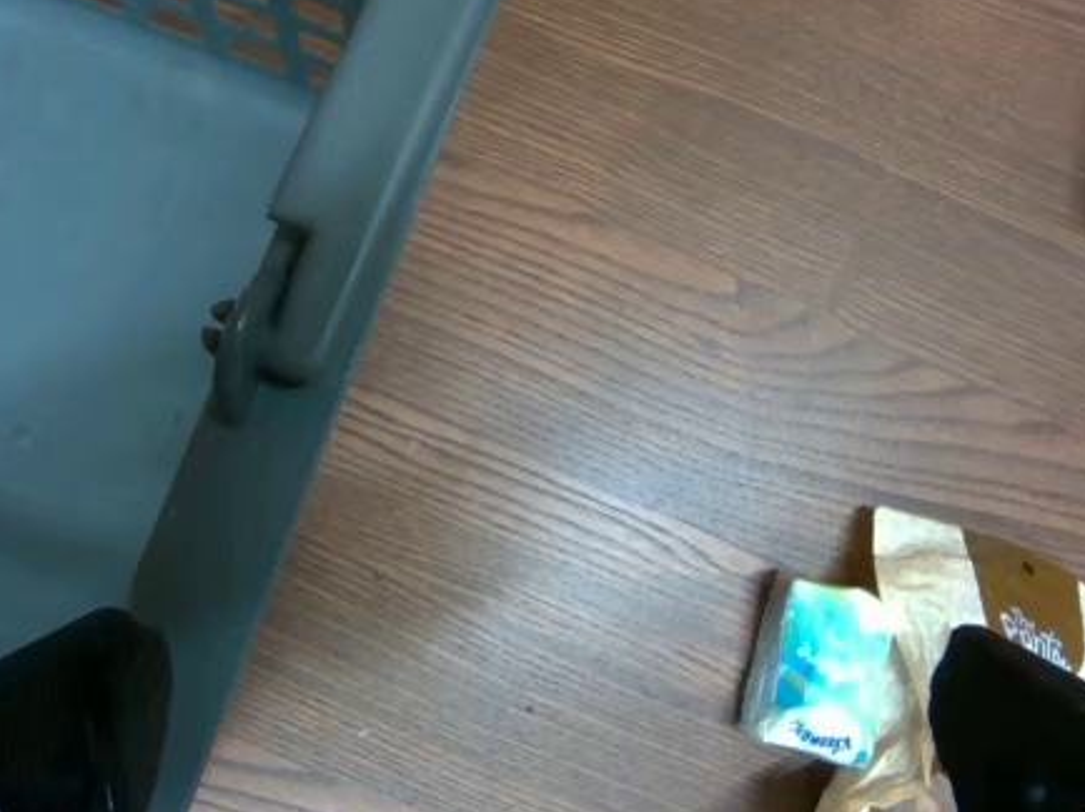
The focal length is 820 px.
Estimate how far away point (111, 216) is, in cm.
34.6
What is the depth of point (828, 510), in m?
0.395
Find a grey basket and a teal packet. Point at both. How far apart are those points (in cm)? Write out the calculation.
Grey basket: pixel (46, 93), depth ≈ 34.8 cm
Teal packet: pixel (820, 660), depth ≈ 35.2 cm
Difference in the image plane ≈ 41.5 cm
Depth difference = 35.2 − 34.8 = 0.4 cm
Straight-line distance = √(difference in the image plane² + depth difference²) = √(41.5² + 0.4²) = 41.5 cm
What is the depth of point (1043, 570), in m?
0.383
